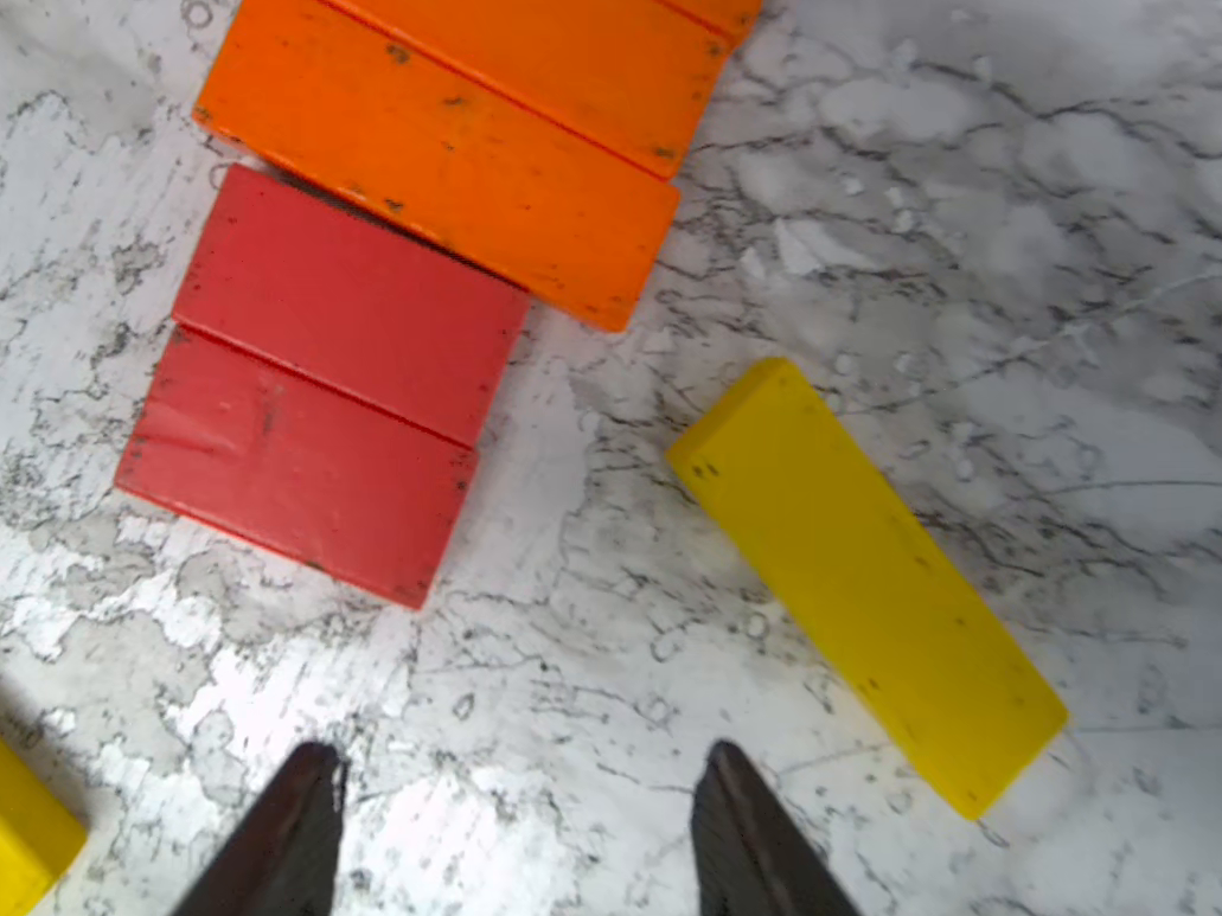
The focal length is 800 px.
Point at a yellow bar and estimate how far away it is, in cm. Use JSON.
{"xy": [863, 584], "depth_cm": 15.6}
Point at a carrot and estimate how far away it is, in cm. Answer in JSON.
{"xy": [460, 123], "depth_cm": 15.1}
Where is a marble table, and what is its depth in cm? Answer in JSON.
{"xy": [1136, 149], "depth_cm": 17.8}
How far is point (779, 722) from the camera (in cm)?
16.9
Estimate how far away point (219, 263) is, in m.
0.146
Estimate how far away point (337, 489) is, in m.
0.148
